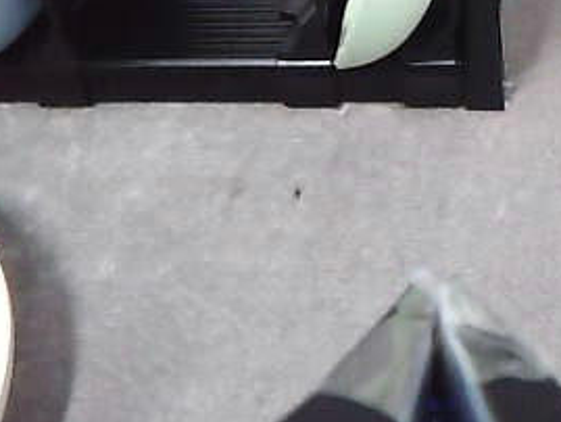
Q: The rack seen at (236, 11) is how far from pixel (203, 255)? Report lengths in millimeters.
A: Around 127mm
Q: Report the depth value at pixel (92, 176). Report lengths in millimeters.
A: Around 400mm
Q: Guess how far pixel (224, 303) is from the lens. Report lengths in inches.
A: Around 13.8in
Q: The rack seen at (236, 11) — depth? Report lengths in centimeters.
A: Around 43.1cm
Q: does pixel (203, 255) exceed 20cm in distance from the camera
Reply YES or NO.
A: YES
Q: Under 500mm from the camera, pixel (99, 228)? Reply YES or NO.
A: YES
